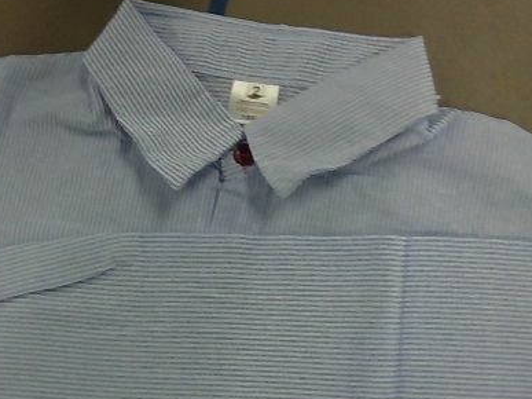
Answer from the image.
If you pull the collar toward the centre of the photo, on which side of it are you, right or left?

left

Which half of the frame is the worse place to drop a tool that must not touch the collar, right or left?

right

